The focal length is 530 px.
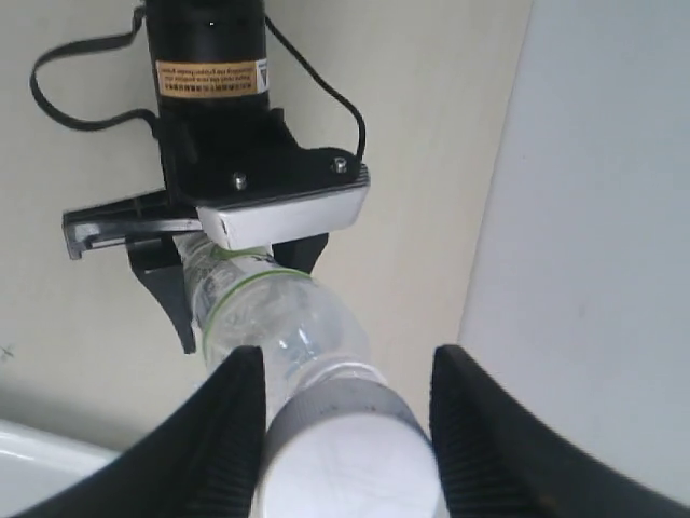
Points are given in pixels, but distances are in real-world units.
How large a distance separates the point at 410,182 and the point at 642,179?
192 millimetres

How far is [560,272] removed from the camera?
451mm

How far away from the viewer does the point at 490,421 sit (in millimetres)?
82

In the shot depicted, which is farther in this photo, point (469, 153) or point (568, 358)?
point (469, 153)

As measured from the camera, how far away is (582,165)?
468 mm

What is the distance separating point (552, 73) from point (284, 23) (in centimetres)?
27.9

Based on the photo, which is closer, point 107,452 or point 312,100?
point 107,452

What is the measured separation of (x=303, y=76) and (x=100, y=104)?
16.4cm

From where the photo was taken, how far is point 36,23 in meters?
0.321

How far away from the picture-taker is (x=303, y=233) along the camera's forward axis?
227 millimetres

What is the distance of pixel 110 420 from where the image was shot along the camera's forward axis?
334 mm

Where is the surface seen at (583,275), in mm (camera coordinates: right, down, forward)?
(193, 31, 431)

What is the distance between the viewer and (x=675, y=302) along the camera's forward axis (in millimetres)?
371

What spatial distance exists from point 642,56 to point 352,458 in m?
0.490

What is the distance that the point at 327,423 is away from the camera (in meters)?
0.085

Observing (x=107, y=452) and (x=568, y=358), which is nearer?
(x=107, y=452)

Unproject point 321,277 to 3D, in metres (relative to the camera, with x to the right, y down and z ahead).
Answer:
(-0.018, 0.034, 0.439)
